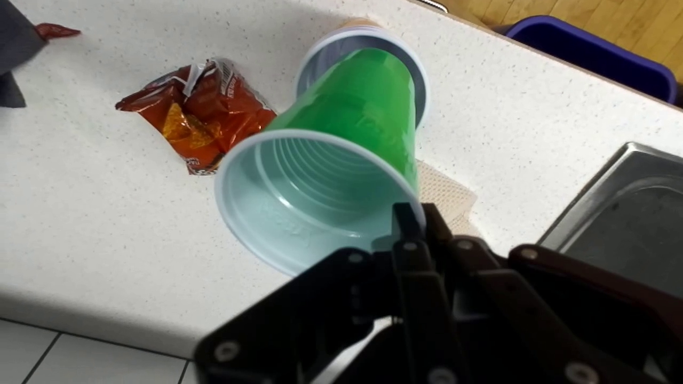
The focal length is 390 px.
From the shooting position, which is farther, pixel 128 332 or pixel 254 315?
pixel 128 332

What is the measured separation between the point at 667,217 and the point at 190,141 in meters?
0.541

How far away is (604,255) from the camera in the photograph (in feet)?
1.649

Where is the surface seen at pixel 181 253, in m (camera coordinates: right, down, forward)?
(-0.222, 0.084, 0.534)

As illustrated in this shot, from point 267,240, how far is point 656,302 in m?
0.146

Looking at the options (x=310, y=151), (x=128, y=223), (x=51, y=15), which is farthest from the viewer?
(x=128, y=223)

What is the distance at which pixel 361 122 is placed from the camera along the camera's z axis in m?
0.150

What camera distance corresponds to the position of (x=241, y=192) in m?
0.178

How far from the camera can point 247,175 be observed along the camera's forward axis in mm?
179

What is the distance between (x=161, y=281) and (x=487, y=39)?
0.524m

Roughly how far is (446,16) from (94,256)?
543 mm

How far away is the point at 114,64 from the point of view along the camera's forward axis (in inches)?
15.37

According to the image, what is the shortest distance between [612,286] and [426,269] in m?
0.048

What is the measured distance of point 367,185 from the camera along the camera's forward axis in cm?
21.4

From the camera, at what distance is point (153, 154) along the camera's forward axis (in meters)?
0.447

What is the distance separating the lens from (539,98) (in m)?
0.391

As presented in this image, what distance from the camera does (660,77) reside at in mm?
750

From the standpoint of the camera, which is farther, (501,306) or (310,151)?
(310,151)

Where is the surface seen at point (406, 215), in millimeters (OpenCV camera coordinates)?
(25, 9, 154)

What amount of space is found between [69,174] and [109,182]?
0.152ft

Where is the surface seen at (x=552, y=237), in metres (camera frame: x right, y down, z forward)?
(0.259, 0.057, 0.485)

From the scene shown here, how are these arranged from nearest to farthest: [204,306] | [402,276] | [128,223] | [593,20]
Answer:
[402,276] → [128,223] → [204,306] → [593,20]
